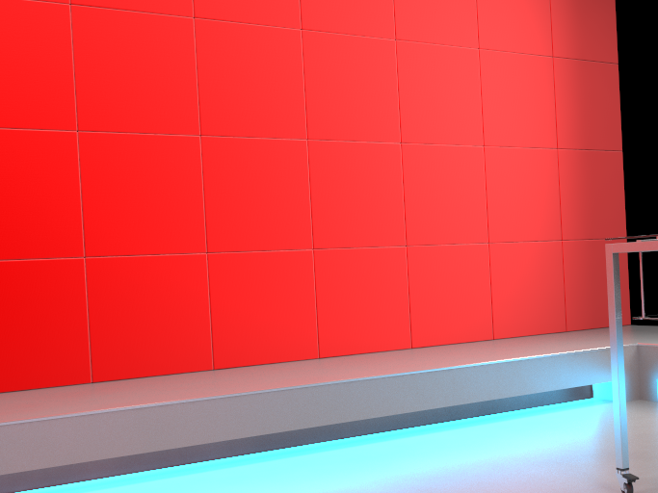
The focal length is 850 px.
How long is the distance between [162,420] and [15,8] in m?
1.73

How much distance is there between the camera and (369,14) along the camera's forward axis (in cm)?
411

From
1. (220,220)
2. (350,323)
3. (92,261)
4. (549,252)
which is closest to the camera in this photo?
(92,261)

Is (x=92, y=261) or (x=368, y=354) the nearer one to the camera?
(x=92, y=261)

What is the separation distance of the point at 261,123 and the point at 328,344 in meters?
1.04

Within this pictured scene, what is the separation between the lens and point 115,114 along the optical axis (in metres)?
3.54

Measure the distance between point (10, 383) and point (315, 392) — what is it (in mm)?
1199

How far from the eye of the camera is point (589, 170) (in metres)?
4.70

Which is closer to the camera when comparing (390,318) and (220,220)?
(220,220)

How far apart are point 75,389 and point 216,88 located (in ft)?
4.56

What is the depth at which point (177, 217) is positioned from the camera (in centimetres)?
363

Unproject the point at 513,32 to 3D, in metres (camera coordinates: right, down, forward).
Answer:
(0.97, -1.13, 4.50)

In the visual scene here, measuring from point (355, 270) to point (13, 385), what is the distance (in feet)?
5.07

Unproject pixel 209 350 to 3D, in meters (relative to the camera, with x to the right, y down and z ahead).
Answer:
(-0.51, 0.45, 3.67)

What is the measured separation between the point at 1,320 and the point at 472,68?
253 centimetres

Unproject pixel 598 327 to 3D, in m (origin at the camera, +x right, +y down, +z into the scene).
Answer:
(1.51, 0.45, 4.68)

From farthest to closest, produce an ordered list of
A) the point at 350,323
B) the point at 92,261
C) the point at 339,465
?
the point at 350,323 > the point at 92,261 > the point at 339,465

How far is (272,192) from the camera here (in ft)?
12.6

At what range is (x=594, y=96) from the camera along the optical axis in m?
4.74

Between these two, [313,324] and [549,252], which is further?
[549,252]

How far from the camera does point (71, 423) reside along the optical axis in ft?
8.62

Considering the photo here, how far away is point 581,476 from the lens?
8.02 ft

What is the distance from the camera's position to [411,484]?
8.14 ft
